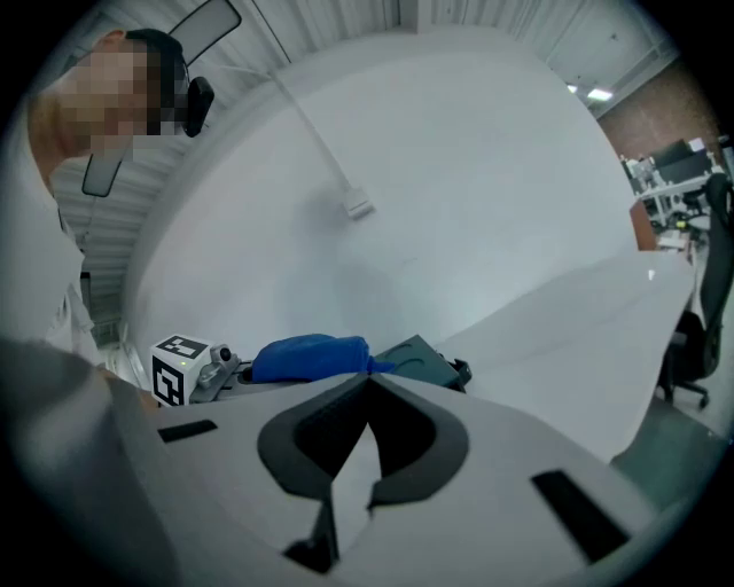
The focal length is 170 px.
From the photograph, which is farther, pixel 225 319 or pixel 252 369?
pixel 225 319

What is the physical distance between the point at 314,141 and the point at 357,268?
1.871 ft

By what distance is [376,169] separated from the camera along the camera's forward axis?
55.6cm

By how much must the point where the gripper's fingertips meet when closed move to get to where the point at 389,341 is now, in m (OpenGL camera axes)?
(0.080, -0.127, -0.497)

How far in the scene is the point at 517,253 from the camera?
0.518 m

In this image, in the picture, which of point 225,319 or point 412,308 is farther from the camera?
point 225,319

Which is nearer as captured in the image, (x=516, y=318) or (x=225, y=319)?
(x=516, y=318)

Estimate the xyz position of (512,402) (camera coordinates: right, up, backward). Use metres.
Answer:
(0.256, -0.201, -0.226)

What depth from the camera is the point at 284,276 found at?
0.635 metres

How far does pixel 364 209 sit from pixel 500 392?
2.025 feet

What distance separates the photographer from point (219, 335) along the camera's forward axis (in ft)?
2.357

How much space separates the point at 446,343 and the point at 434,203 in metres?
0.483

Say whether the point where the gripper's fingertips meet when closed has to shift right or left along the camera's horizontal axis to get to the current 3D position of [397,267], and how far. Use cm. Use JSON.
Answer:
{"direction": "right", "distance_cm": 10.3}

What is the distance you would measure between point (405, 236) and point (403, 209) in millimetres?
98

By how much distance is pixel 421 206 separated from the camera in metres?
0.551

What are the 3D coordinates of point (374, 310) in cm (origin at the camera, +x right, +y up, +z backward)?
(1.9, -6.8, -60.2)

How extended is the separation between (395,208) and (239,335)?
870 mm

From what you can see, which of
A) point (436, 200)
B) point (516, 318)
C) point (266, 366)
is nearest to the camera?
point (266, 366)

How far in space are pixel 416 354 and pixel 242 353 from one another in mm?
806

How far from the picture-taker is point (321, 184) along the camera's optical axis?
58.4cm

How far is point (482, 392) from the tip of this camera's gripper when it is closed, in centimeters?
33.9

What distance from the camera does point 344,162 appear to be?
1.857 feet

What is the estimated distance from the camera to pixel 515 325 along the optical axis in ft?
1.376

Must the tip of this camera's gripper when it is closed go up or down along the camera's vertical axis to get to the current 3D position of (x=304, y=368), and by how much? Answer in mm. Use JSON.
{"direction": "down", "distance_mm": 34}

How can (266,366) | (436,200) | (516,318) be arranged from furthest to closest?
(436,200)
(516,318)
(266,366)

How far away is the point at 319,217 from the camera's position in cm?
59.7

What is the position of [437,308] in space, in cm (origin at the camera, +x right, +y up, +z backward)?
(23.6, -6.3, -57.4)
